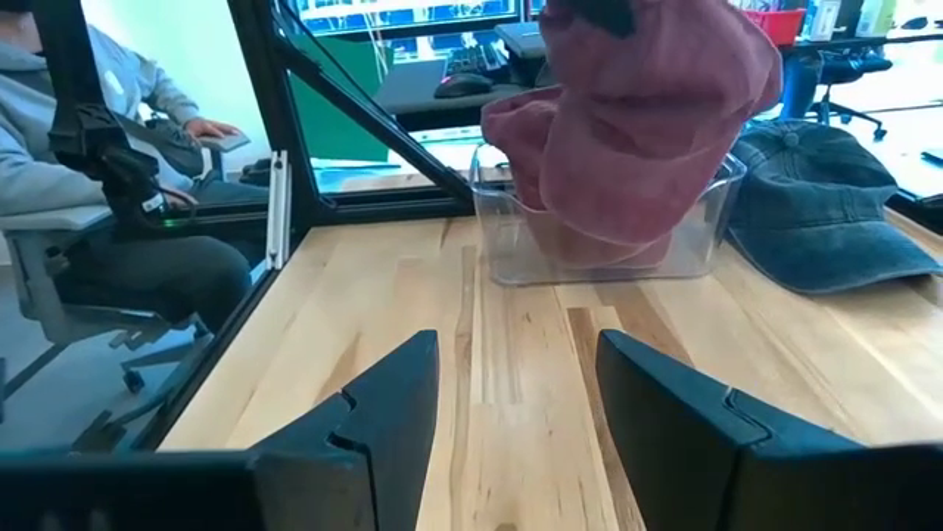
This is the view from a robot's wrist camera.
To centre the brim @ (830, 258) in a zoomed-in view, which direction should the image itself be dragged, right or left?
Answer:
left
Would the maroon cloth @ (613, 139) be cut away before the middle if you cropped the photo bit by bit from its left side?
Answer:
no
